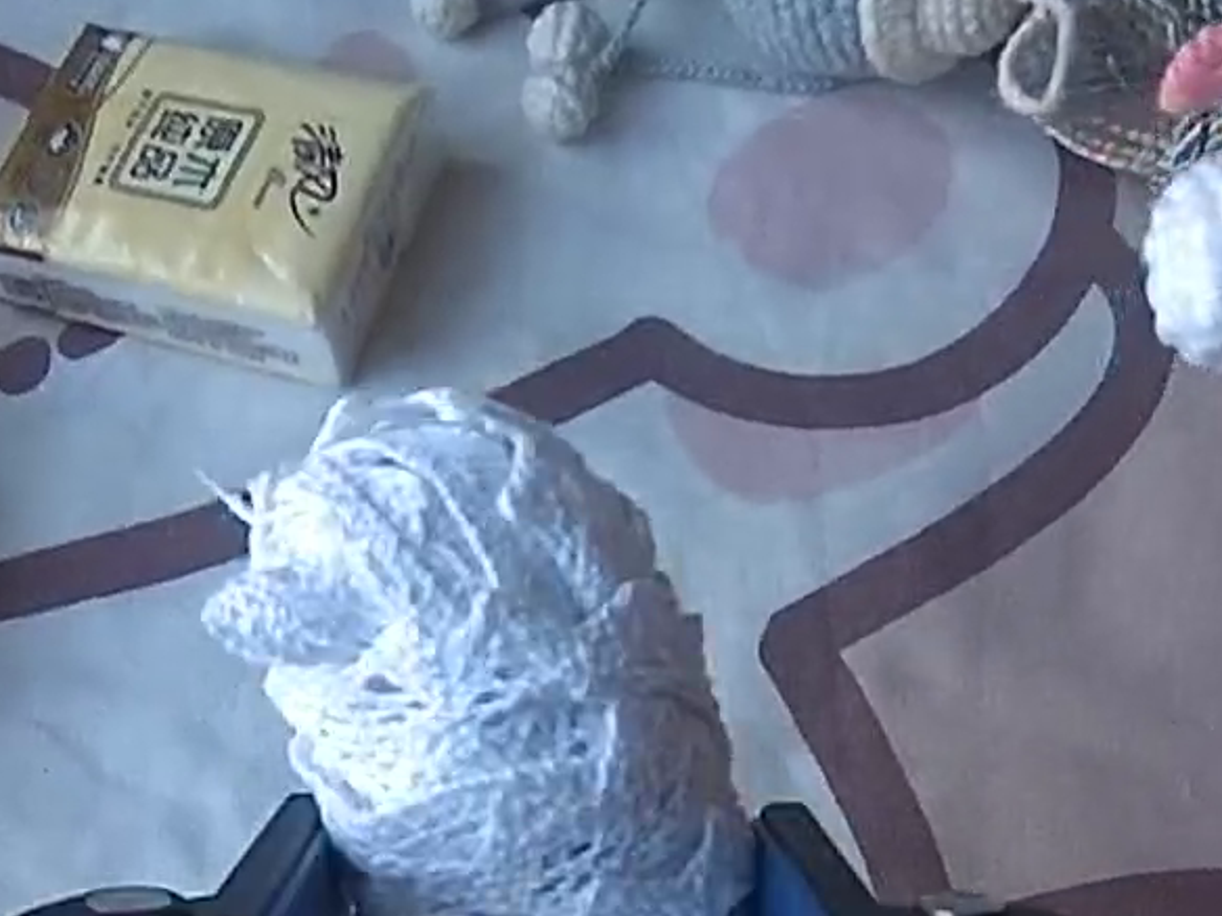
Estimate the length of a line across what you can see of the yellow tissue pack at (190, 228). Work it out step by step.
Physical span ≈ 5.6 cm
Edges: (160, 343), (239, 52)
Span in the image = √((239 − 160)² + (343 − 52)²) = 302 px
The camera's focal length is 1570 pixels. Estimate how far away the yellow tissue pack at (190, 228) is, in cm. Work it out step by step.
Depth = focal length × physical span ÷ span in the image = 1570 × 5.6 ÷ 302 = 29.1 cm
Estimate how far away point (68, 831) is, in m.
0.25
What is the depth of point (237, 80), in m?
0.28
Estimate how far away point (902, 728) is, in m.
0.25
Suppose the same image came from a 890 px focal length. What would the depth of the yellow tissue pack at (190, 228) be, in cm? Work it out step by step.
Depth = focal length × physical span ÷ span in the image = 890 × 5.6 ÷ 302 = 16.5 cm
